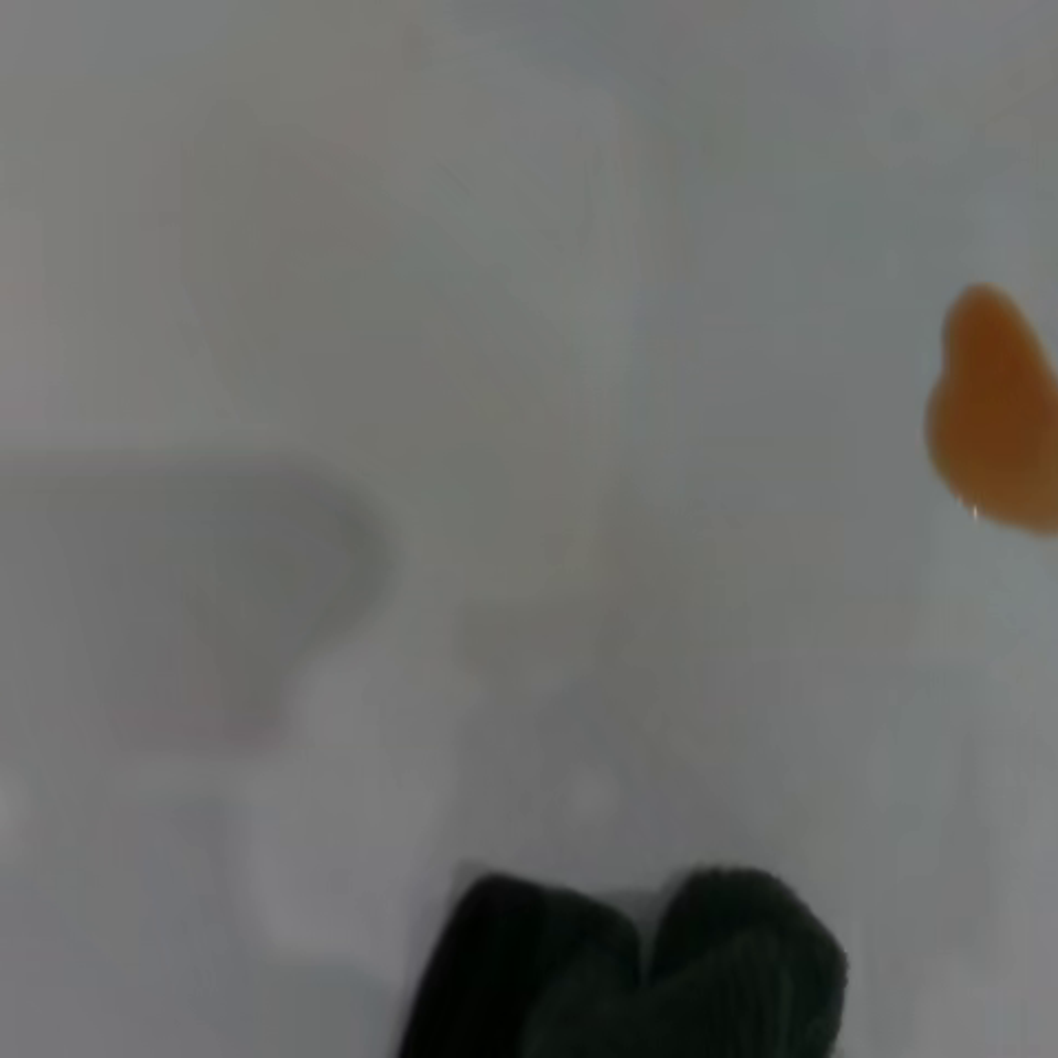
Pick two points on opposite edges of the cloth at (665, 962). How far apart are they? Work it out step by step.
Physical size ≈ 7.0 cm
Endpoints: (428, 962), (847, 962)
Size in the image = 847 - 428 = 419 px
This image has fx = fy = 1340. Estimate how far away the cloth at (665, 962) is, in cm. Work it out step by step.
Distance = focal length · physical size / size in the image = 1340 · 7.0 / 419 = 22.4 cm
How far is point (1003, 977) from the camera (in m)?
0.23
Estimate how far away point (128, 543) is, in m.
0.23
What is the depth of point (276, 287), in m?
0.24
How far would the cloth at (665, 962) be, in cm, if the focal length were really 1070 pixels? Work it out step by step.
Distance = focal length · physical size / size in the image = 1070 · 7.0 / 419 = 17.9 cm
